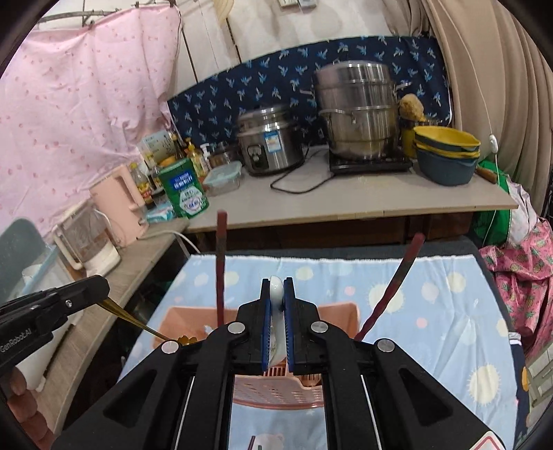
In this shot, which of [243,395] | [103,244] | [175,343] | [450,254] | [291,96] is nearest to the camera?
[175,343]

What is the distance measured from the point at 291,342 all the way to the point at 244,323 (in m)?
0.020

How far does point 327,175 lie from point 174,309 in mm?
636

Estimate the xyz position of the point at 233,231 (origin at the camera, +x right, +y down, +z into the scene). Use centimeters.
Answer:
(-13.7, -0.5, 65.5)

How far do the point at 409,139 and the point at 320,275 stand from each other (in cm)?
65.2

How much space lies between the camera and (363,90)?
1.573 feet

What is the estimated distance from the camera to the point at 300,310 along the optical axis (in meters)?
0.095

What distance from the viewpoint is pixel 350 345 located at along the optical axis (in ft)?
0.222

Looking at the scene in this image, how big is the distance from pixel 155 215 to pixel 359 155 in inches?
29.37

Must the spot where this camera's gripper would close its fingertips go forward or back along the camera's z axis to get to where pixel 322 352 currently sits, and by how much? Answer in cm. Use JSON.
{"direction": "back", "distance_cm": 5.9}

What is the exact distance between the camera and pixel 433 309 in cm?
25.7

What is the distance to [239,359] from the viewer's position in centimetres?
6.6

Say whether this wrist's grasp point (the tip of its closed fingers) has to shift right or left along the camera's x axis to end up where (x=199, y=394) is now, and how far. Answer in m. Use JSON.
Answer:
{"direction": "left", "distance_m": 0.023}

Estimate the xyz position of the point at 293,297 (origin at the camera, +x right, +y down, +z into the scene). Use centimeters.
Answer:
(0.8, 3.2, 10.3)

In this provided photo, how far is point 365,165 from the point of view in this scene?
614 mm

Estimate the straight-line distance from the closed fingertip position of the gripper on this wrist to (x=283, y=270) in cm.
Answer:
28.7

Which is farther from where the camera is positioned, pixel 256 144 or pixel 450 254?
pixel 256 144

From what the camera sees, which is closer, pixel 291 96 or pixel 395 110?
pixel 395 110

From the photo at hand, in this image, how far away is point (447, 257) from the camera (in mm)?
325

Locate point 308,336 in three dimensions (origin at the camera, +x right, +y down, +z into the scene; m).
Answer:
(0.012, 0.041, 0.078)

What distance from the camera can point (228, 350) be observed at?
0.067 m

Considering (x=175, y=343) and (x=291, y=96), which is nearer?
(x=175, y=343)

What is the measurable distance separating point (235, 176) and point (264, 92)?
1.545 feet

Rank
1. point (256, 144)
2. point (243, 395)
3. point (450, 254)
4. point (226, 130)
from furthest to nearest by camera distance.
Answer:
point (226, 130) > point (256, 144) > point (450, 254) > point (243, 395)

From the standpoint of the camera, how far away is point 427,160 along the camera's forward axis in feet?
1.617

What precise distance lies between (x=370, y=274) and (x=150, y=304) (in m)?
0.649

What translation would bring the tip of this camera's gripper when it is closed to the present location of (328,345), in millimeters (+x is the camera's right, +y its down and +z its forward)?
(17, 4, -60)
